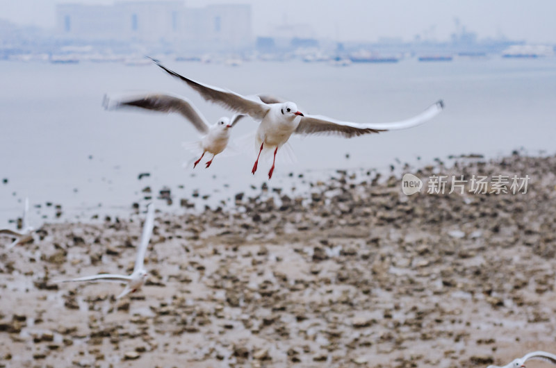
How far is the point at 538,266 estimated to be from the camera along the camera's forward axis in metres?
18.1

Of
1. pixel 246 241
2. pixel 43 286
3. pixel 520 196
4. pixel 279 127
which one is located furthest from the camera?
pixel 520 196

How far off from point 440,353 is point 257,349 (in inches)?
140

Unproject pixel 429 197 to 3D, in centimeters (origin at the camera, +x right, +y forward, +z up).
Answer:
(509, 2384, -45)

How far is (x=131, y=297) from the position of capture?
51.5 feet

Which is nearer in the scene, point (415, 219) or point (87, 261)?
point (87, 261)

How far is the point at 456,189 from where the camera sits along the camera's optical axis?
24.7 meters

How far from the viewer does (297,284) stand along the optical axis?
54.8ft

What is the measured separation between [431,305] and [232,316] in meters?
4.44

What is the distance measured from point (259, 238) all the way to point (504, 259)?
21.8 feet

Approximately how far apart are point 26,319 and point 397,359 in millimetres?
7644

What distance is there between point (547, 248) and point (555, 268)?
138 centimetres

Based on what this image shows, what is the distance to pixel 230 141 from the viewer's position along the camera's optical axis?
5.13 meters

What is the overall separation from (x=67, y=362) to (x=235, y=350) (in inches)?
123

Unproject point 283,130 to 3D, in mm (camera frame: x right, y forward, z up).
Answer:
(33, 3926, 297)

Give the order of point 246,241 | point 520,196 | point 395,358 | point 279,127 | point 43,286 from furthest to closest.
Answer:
point 520,196, point 246,241, point 43,286, point 395,358, point 279,127

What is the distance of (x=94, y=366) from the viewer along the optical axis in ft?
42.9

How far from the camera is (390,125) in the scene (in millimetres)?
3777

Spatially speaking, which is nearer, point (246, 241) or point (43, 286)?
point (43, 286)

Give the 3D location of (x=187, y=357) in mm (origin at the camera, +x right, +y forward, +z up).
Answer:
(-1717, 13461, -3296)

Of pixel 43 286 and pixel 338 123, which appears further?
pixel 43 286

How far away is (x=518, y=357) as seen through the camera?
45.0ft

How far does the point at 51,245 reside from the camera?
19297 mm
